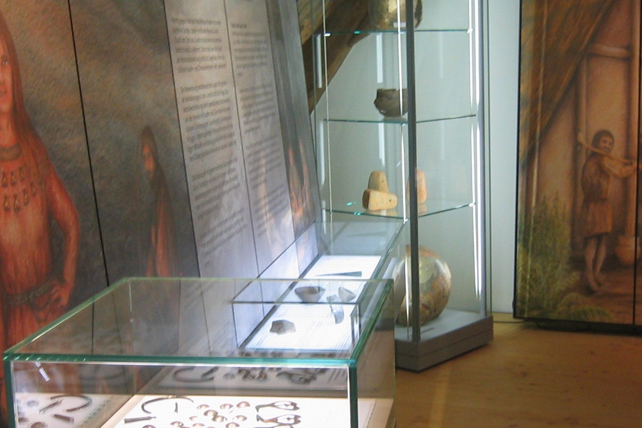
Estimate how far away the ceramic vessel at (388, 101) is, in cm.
406.2
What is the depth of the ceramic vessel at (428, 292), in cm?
439.1
